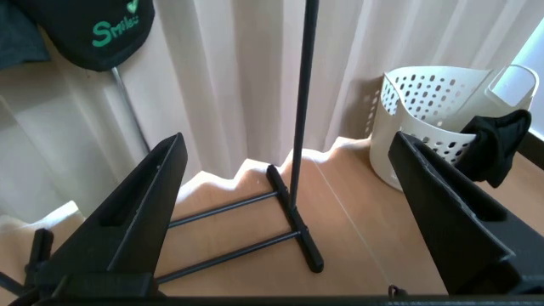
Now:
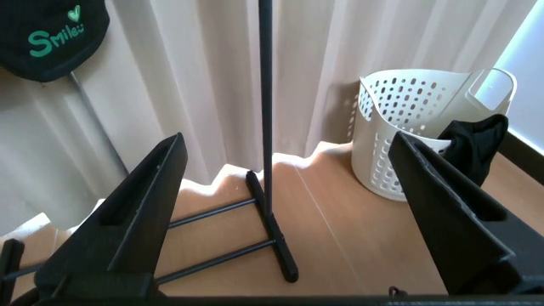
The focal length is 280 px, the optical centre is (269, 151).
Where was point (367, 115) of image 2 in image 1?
[390, 109]
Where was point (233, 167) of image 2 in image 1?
[254, 161]
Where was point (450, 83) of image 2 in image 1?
[469, 80]
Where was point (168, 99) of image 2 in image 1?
[200, 92]
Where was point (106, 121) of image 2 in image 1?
[140, 112]
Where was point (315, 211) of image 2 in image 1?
[336, 204]
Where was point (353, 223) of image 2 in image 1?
[373, 217]
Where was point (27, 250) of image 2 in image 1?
[56, 239]
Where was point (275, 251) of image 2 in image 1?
[300, 242]
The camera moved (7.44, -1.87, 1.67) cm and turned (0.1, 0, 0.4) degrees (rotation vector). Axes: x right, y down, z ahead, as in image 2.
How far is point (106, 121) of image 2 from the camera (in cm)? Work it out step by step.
Same point in image 1: (140, 112)
Lens distortion: small
With the camera's turn undone = (140, 112) rotated by (-0.1, 0, -0.4) degrees = (140, 113)
Parallax in x = 140 − 106 = 34 px
Pixels from centre = 140 − 269 = -129 px
Depth = (focal length × move right − pixels from centre × move ahead) ÷ parallax = (280 × 7.44 − (-129) × 1.67) ÷ 34 = (2083.2 − (-215.43)) ÷ 34 = 2298.63 ÷ 34 = 67.6 cm
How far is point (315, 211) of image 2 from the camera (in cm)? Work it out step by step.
Same point in image 1: (336, 204)
Lens distortion: small
With the camera's turn undone = (336, 204) rotated by (-0.1, 0, -0.4) degrees = (336, 204)
Parallax in x = 336 − 315 = 21 px
Pixels from centre = 336 − 269 = 67 px
Depth = (focal length × move right − pixels from centre × move ahead) ÷ parallax = (280 × 7.44 − 67 × 1.67) ÷ 21 = (2083.2 − 111.89) ÷ 21 = 1971.31 ÷ 21 = 93.9 cm
